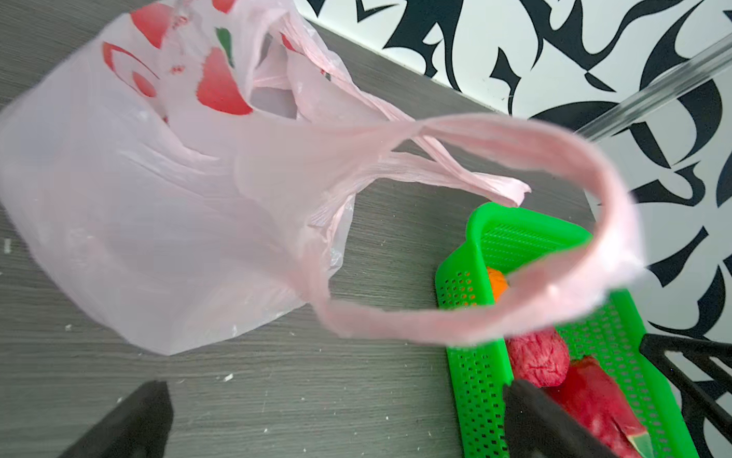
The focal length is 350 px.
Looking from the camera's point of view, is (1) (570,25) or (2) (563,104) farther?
(2) (563,104)

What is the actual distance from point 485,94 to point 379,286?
533mm

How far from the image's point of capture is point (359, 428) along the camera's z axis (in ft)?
1.049

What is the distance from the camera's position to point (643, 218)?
0.770m

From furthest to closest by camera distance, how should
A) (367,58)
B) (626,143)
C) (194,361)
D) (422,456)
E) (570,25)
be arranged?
1. (626,143)
2. (570,25)
3. (367,58)
4. (422,456)
5. (194,361)

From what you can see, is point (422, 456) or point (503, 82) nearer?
point (422, 456)

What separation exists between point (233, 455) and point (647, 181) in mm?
881

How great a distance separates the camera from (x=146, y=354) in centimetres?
24.4

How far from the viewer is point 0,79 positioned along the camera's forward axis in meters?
0.244

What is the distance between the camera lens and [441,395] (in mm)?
383

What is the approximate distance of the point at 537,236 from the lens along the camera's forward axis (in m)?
0.457

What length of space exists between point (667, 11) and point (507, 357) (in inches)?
26.30

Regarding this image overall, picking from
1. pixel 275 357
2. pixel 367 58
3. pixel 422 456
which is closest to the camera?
pixel 275 357

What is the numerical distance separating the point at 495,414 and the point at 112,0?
0.532 metres

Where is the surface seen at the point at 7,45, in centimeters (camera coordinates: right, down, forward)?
(-30.5, -14.5, 25.4)

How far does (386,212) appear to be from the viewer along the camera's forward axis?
0.438m

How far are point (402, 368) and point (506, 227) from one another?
0.622 feet

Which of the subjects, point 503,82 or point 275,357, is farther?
point 503,82

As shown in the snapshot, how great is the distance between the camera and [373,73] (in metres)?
0.544

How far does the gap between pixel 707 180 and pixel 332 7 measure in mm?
733

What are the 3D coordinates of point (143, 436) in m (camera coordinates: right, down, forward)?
(-0.052, 0.045, 0.079)

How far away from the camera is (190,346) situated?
255 millimetres

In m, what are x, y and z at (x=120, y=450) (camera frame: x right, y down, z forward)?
(-0.052, 0.043, 0.070)
